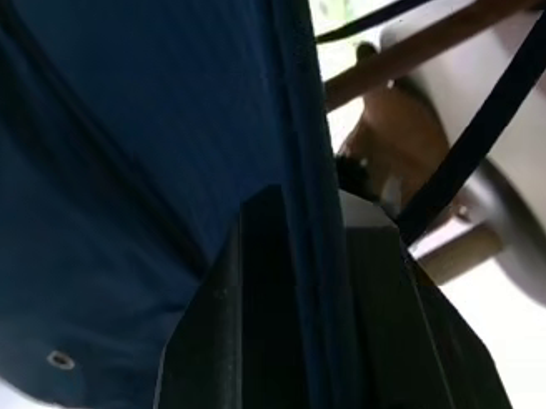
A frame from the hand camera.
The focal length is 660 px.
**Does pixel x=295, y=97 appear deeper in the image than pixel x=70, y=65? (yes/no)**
no

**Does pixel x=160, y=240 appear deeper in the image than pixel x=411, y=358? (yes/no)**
yes

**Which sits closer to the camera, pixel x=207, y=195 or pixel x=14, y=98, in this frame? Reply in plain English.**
Pixel x=207, y=195 is nearer the lens.

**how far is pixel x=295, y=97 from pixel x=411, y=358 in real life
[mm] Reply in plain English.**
The distance is about 27 mm.

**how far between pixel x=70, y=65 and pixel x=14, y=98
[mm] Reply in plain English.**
Close to 19 mm.

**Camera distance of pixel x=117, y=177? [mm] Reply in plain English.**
Its depth is about 161 mm.

